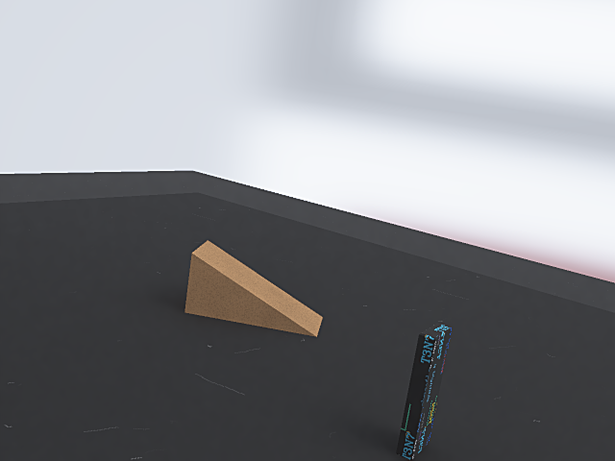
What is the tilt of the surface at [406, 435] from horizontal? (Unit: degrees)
about 90 degrees

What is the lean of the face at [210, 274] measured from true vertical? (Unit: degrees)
about 1 degree

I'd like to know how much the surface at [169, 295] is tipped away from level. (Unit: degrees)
about 0 degrees

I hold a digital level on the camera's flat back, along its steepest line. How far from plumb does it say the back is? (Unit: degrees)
about 12 degrees

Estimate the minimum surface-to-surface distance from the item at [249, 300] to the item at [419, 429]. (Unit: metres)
about 0.15 m

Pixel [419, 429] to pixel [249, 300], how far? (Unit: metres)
about 0.20 m

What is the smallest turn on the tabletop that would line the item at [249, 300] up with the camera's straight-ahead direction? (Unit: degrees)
about 85 degrees

